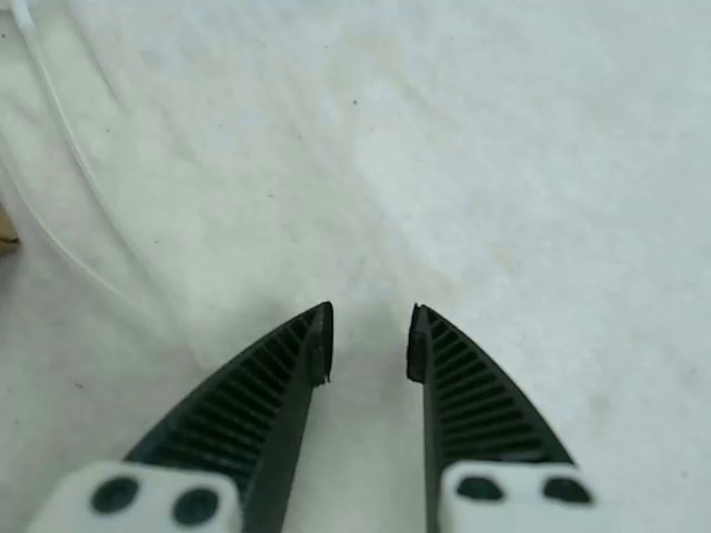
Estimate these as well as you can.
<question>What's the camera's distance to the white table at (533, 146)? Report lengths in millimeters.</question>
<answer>It's 150 millimeters away.</answer>
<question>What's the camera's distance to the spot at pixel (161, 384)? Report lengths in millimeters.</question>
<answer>It's 148 millimeters away.</answer>
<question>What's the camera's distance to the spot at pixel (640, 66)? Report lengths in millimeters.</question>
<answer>It's 151 millimeters away.</answer>
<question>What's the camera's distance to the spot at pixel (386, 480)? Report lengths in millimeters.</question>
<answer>It's 141 millimeters away.</answer>
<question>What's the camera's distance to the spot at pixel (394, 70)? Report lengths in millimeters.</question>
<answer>It's 154 millimeters away.</answer>
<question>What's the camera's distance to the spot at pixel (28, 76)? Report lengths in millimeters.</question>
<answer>It's 158 millimeters away.</answer>
